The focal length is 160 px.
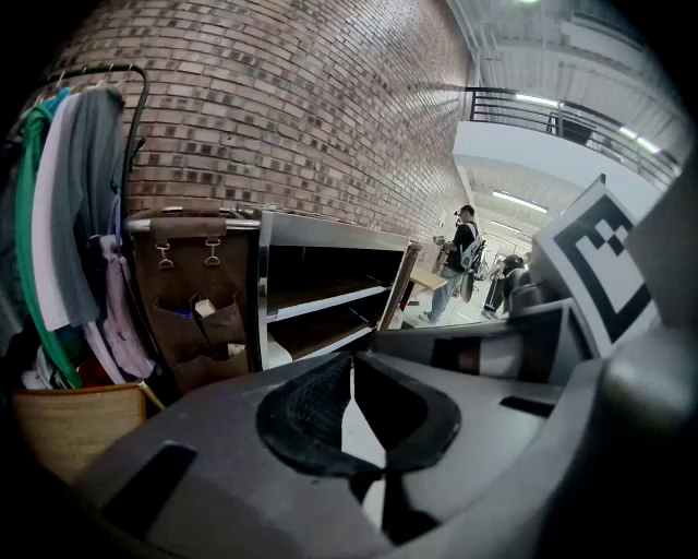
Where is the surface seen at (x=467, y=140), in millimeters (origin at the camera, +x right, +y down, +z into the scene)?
(1751, -2040, 1715)

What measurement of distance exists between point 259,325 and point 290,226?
0.291 meters

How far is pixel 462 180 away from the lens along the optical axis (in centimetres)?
267.8

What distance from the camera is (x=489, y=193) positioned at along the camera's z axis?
322.3 cm

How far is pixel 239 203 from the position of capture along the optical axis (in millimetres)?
656

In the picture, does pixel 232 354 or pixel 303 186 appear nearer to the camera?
pixel 232 354

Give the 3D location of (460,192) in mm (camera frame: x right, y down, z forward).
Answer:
(2306, -1754, 2830)

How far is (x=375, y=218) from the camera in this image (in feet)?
4.485

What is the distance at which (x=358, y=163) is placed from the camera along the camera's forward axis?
1.002m

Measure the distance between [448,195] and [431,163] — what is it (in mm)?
1050

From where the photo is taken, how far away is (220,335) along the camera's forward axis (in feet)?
1.157

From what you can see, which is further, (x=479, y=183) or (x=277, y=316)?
(x=479, y=183)

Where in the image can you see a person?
[464, 262]

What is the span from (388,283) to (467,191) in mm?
3916

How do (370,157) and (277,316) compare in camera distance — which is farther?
(370,157)

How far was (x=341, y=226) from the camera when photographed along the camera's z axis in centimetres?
49.5

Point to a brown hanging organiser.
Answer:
[195,295]

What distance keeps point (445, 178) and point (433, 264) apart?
1669 millimetres

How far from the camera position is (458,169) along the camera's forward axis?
2321mm
